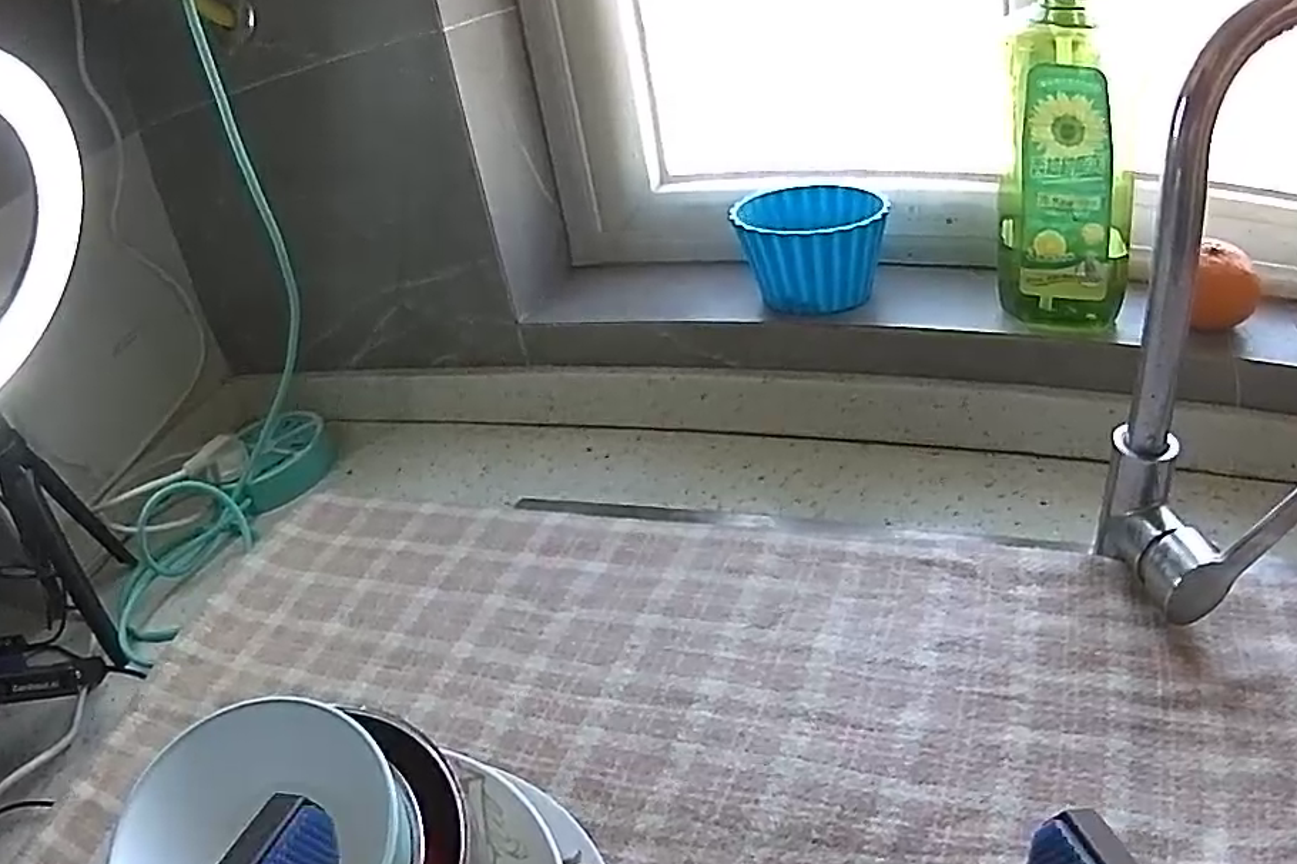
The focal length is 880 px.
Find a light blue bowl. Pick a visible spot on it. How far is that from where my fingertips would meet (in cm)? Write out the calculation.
Where the fingertips would meet: at (683, 807), depth ~ 12.9 cm
Light blue bowl: at (811, 237), depth ~ 54.5 cm
Forward = object depth - fingertip depth = 54.5 - 12.9 = 41.6 cm
Right of the fingertips ~ 8.8 cm
Down from the fingertips ~ -25.1 cm
Straight-line distance = sqrt(forward**2 + right**2 + down**2) = sqrt(41.6**2 + 8.8**2 + (-25.1)**2) = 49.4 cm
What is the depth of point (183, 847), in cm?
25.0
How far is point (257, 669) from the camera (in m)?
0.485
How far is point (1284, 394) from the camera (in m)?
0.487
